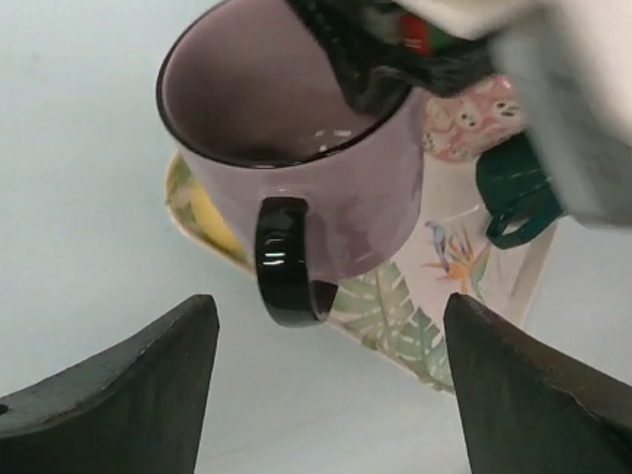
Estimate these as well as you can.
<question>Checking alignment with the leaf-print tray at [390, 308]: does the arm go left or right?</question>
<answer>right</answer>
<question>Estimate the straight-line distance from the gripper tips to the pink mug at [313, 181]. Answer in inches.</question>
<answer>1.7 in</answer>
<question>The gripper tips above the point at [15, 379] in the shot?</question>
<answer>yes</answer>
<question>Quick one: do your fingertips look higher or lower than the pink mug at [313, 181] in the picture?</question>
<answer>lower</answer>
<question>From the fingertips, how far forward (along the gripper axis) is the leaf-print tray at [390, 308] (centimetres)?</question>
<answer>15.9 cm</answer>
